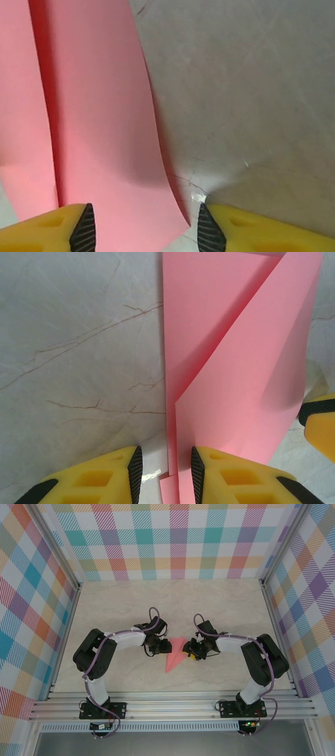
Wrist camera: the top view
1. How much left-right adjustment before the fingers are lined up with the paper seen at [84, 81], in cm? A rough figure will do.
Maybe 2cm to the left.
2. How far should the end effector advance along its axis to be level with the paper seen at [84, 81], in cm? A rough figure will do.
Around 2cm to go.
